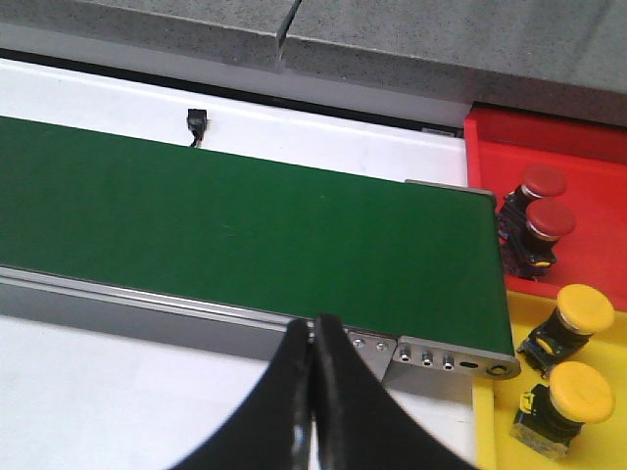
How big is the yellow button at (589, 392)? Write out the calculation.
Real span ≈ 3.6 cm
Opposite edges: (550, 392), (611, 392)
Span in the image = 611 − 550 = 61 px
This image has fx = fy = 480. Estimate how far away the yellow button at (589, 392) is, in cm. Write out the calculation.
Depth = focal length × real span ÷ span in the image = 480 × 3.6 ÷ 61 = 28.3 cm
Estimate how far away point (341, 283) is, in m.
0.341
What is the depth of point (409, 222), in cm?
38.3
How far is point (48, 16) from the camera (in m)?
0.551
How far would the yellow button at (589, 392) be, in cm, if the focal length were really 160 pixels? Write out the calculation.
Depth = focal length × real span ÷ span in the image = 160 × 3.6 ÷ 61 = 9.4 cm
